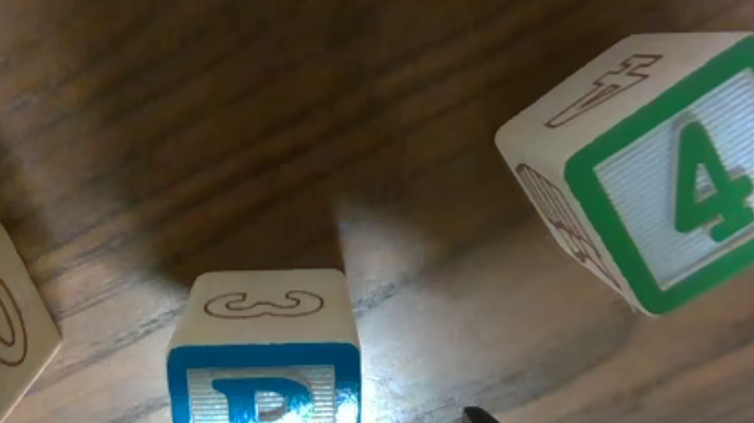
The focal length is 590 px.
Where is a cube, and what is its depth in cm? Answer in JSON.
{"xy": [664, 157], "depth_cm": 8.0}
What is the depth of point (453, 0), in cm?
10.1
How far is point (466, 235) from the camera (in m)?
0.115
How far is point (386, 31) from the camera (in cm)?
10.3
